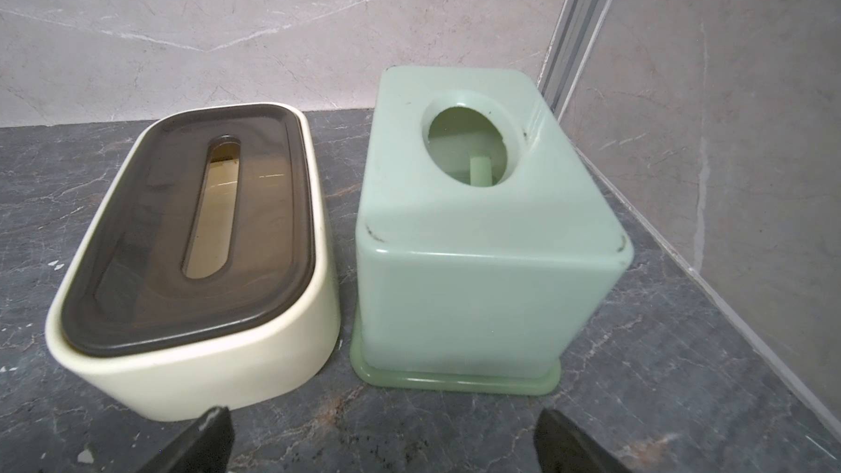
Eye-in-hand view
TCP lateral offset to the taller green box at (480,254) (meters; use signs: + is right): +0.033
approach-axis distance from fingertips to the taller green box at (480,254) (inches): 1.6
